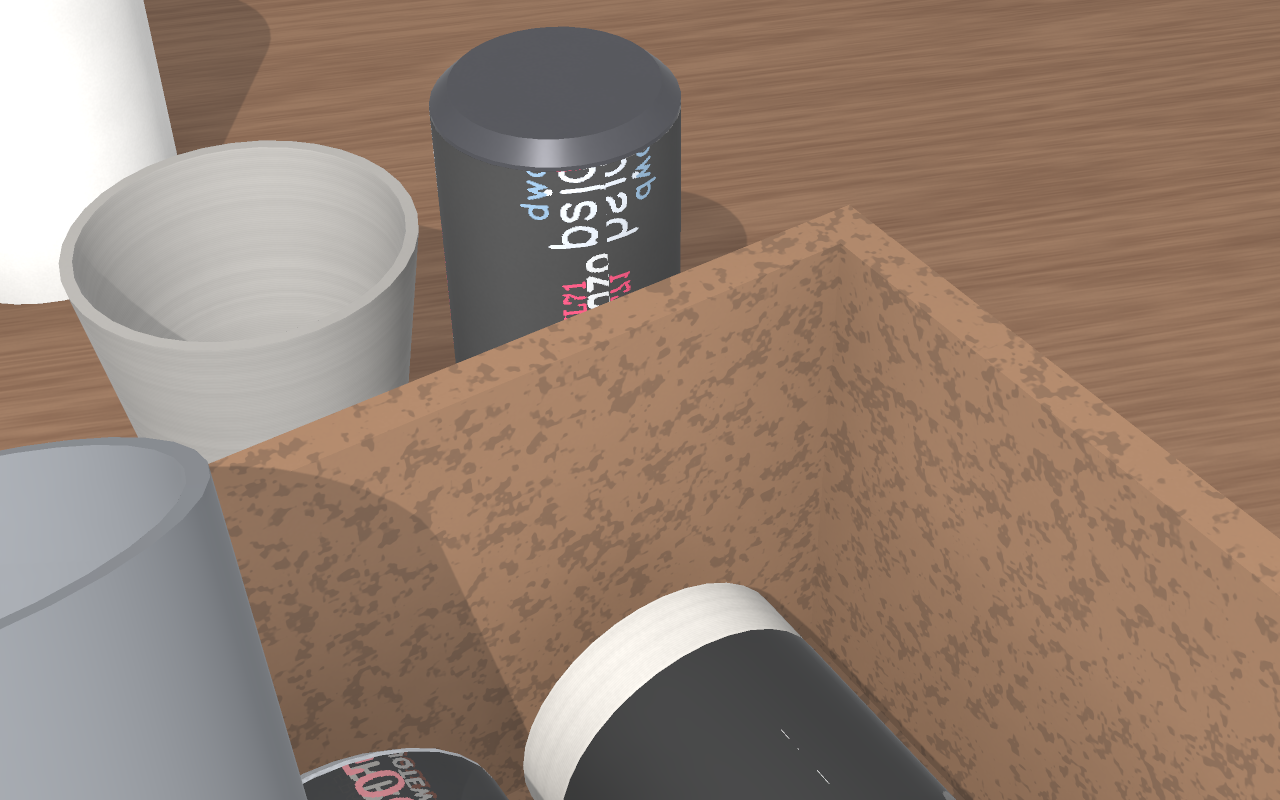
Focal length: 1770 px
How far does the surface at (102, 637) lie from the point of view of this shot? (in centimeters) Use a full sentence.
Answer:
The surface at (102, 637) has a depth from the camera of 19.2 cm.
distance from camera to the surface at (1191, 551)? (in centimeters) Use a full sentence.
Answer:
The depth of the surface at (1191, 551) is 29.3 cm.
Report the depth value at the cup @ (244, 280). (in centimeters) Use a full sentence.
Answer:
Looking through the camera, the cup @ (244, 280) is about 46.2 cm away.
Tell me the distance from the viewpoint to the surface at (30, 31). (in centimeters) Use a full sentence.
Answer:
Relative to the camera, the surface at (30, 31) sits at a depth of 48.0 cm.
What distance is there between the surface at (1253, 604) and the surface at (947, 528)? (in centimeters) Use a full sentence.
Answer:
Going straight from the surface at (1253, 604) to the surface at (947, 528) covers 8.0 cm.
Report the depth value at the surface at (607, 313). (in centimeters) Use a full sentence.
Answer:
The camera is separated from the surface at (607, 313) by 33.4 cm.
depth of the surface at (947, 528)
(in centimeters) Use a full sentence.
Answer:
The image puts the surface at (947, 528) at a depth of 35.5 cm.
